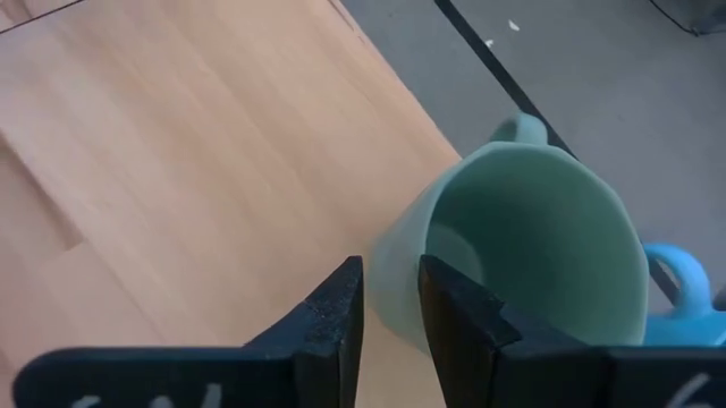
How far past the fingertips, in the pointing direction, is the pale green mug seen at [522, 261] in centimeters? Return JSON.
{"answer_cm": 7.4}
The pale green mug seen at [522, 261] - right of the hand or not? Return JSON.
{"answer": true}
